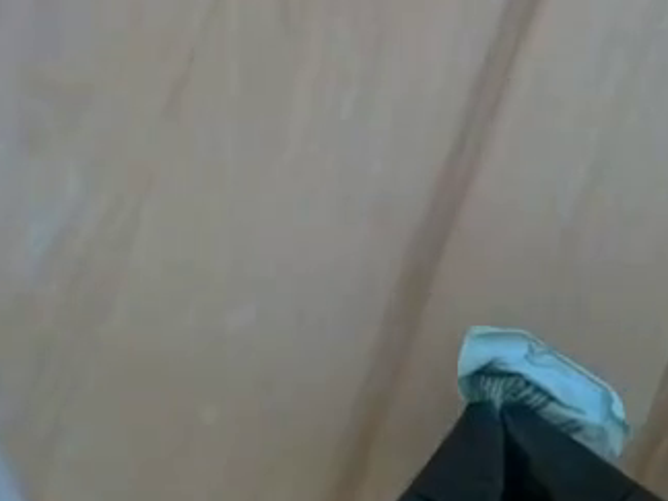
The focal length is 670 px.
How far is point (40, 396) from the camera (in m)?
0.113
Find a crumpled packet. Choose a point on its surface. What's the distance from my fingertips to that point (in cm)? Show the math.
Where the fingertips would meet: at (491, 424), depth ≈ 11.0 cm
Crumpled packet: at (491, 368), depth ≈ 10.9 cm
Forward = object depth - fingertip depth = 10.9 - 11.0 = -0.1 cm
Right of the fingertips ≈ 0.0 cm
Down from the fingertips ≈ -0.9 cm
Straight-line distance = √(forward² + right² + down²) = √((-0.1)² + 0.0² + (-0.9)²) = 0.9 cm
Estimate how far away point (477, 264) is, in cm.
11.1
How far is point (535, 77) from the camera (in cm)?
11.1
